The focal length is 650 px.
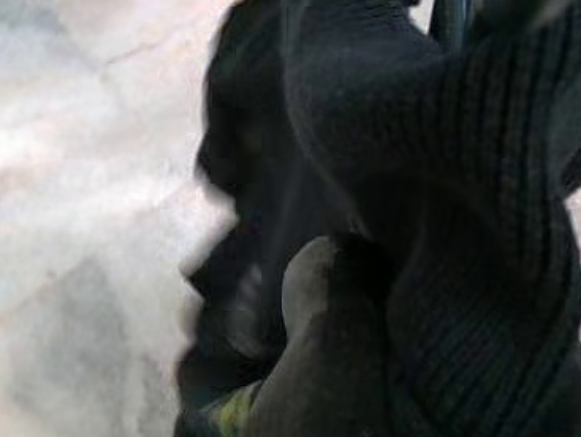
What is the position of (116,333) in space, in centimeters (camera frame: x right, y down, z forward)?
(-19.6, 13.1, 75.2)

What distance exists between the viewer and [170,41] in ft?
2.85

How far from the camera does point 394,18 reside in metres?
0.10

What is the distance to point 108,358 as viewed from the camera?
744 mm

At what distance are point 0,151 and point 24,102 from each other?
68mm

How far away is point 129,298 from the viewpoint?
2.510 ft

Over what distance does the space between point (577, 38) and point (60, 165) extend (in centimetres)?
79.3

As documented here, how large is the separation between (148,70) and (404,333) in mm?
839

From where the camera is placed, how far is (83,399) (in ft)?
2.39

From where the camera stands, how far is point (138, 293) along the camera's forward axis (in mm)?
769

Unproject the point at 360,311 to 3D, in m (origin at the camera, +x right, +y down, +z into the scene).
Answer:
(0.007, 0.010, 0.065)

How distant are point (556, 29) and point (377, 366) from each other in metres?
0.04

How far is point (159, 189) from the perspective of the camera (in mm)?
808

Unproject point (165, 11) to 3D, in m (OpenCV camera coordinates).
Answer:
(-0.163, -0.273, 0.879)

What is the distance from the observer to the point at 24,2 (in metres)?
0.86

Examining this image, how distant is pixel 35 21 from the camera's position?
2.795 feet

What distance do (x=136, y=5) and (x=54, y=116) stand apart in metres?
0.19
